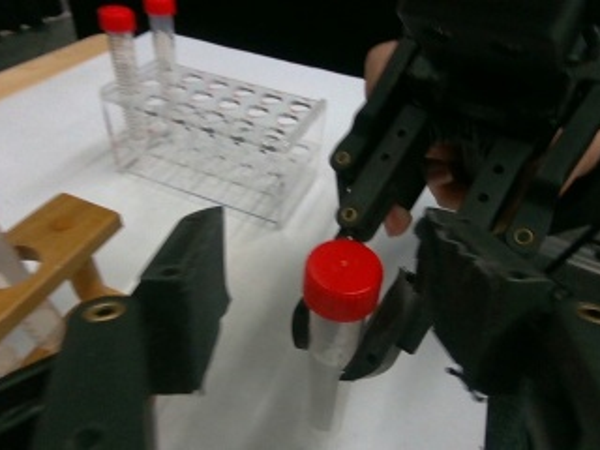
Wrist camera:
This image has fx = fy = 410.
Less than 24 inches from the camera: is that where the spot at pixel <57, 111> is? Answer yes or no.
yes
Please tell me whether the spot at pixel <587, 248> or the spot at pixel <40, 300> is farther from the camera.
It would be the spot at pixel <587, 248>.
Quick check: how far is the spot at pixel <405, 104> from the spot at pixel <201, 152> in inches? Round it.
Estimated: 7 inches.
whether the spot at pixel <201, 152> is farther from the viewer than the spot at pixel <405, 104>
Answer yes or no.
yes
Work out how far the spot at pixel <344, 357> is from the camera's viewpoint. Give it in inches. Round it.
Approximately 5 inches.
I'm wondering how far the spot at pixel <587, 248> is from the spot at pixel <57, 111>. Give it in inches. Round it.
Roughly 54 inches in a straight line.
